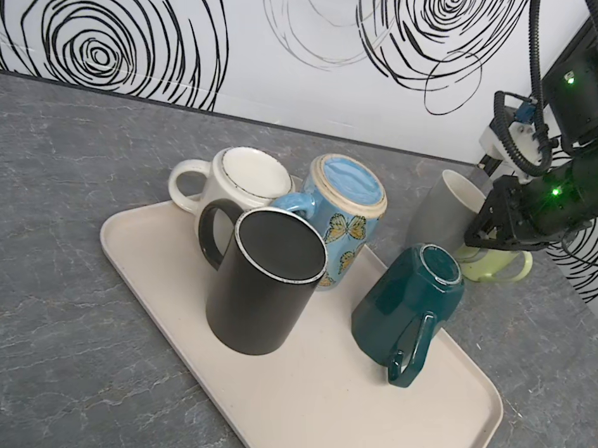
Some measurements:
- Taking image rows numbered from the bottom, is the row of the glazed blue mug at (339, 202) minus the row of the dark teal mug at (410, 300) positive or negative? Format: JSON
- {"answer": "positive"}
- Which direction, left or right, in the image should the dark teal mug at (410, 300) be carried to place it onto the matte black cylindrical mug at (271, 263)? Format: JSON
- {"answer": "left"}
- Would the centre of the photo get closer to the dark teal mug at (410, 300) if the dark teal mug at (410, 300) were nudged slightly leftward? Format: JSON
- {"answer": "yes"}
